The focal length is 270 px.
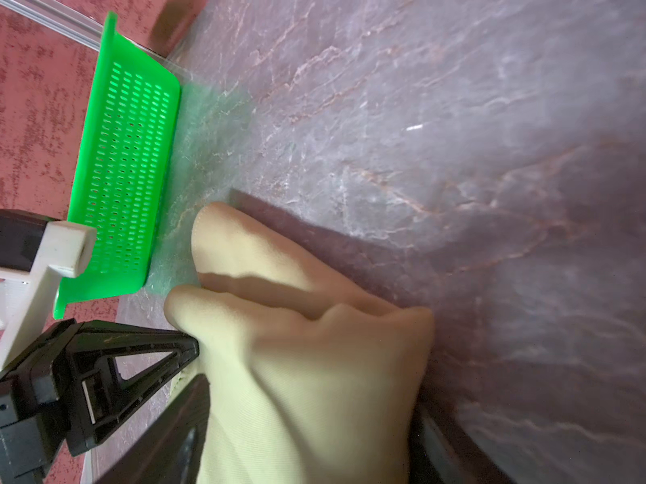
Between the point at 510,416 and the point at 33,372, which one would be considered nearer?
the point at 510,416

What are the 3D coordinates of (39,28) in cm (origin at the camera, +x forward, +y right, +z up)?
(43.4, -50.8, 35.9)

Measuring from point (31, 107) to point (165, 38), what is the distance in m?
0.27

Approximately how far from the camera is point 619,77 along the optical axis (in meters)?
0.07

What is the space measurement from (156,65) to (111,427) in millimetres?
392

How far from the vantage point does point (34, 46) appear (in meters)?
0.43

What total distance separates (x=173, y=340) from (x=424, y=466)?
18.1 centimetres

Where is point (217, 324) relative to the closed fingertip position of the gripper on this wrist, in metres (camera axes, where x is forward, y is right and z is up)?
(0.048, -0.047, 0.007)

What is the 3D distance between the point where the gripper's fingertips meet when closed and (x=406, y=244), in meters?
0.06

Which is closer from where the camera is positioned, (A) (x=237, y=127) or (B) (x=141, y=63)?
(A) (x=237, y=127)

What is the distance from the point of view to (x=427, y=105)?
0.11 m

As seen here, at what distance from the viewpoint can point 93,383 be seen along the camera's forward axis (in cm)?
16.6

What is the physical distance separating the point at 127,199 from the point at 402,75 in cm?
36.4

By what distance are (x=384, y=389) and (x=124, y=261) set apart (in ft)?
1.28

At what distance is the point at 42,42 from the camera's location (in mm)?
439

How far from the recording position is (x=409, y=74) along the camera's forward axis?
0.379ft

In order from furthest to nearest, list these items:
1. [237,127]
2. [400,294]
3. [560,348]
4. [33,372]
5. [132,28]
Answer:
[132,28]
[237,127]
[33,372]
[400,294]
[560,348]

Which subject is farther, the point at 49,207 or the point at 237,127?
the point at 49,207

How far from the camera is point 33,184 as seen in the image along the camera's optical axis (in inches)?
17.96

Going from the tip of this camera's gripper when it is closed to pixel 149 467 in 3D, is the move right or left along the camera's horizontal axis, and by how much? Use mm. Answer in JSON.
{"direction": "left", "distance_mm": 29}

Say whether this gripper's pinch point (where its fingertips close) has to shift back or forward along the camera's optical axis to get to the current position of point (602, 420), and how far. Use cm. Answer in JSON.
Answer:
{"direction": "back", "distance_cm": 2.6}

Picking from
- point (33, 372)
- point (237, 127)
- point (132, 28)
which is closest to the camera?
point (33, 372)

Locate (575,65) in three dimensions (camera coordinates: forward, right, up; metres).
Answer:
(0.080, 0.068, 0.045)

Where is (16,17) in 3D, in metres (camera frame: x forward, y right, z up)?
(0.412, -0.528, 0.363)

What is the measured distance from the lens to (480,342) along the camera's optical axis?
87mm

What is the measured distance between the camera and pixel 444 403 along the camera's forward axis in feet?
0.30

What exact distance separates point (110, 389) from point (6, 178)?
20.69 inches
